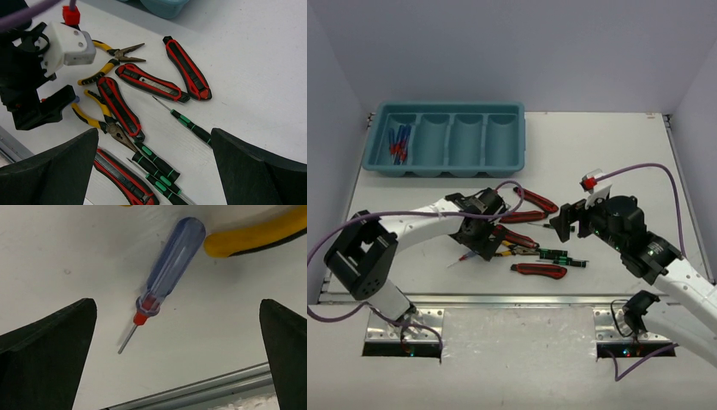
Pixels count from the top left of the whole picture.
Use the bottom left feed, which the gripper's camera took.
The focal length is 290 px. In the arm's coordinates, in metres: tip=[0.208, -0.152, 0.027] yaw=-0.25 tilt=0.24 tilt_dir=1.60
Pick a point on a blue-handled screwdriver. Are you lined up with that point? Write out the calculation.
Blue-handled screwdriver: pixel (168, 270)
Spot straight below the gripper: (179, 282)
Gap right in the picture ≈ -0.005 m
Gap up in the picture ≈ 0.009 m
Picture right, in the arm's axes = (cos(yaw), sin(yaw)) = (cos(-0.25), sin(-0.25)) = (0.969, -0.247)
Picture up, in the arm's axes = (-sin(yaw), cos(yaw)) = (0.247, 0.969)
Move = gap right × picture right + gap up × picture up = -0.005 × (0.969, -0.247) + 0.009 × (0.247, 0.969) = (-0.003, 0.010) m
Target = tip + move = (0.208, -0.152) + (-0.003, 0.010) = (0.205, -0.142) m
Length of the move = √((-0.003)² + 0.010²) = 0.010 m
Lined up (within 0.02 m)? 0.010 < 0.02, so yes
